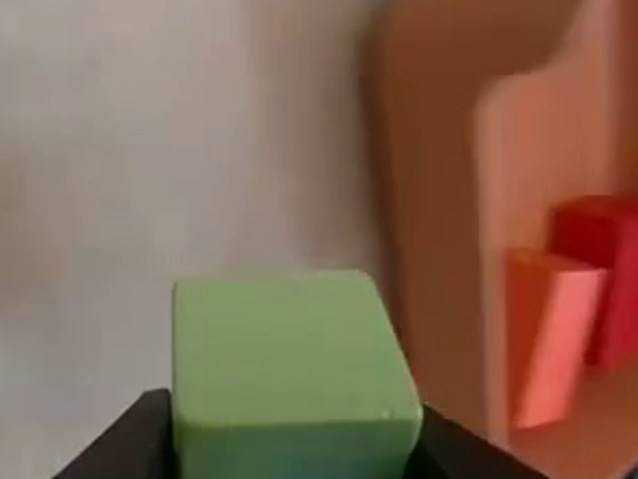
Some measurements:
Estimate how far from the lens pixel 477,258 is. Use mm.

202 millimeters

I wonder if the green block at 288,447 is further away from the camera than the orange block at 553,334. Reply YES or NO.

NO

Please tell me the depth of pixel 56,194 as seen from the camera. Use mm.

166 millimeters

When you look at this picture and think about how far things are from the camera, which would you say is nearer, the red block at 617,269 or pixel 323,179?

pixel 323,179

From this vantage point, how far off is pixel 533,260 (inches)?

10.4 inches

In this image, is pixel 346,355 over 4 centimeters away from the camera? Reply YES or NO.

YES

